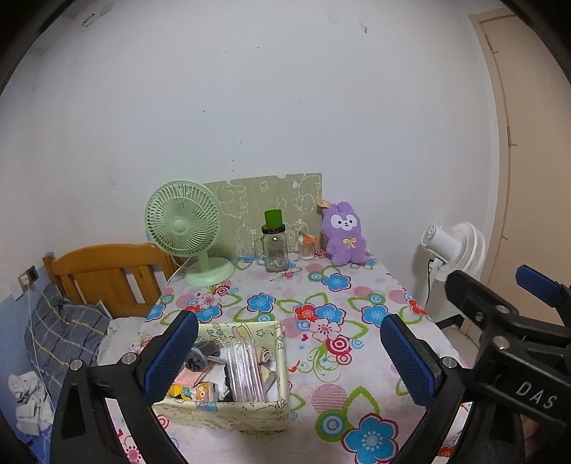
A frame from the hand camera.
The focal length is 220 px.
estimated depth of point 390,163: 72.7cm
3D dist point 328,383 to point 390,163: 75.9cm
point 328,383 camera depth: 31.9cm
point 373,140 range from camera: 68.7cm
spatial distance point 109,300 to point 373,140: 134.2cm
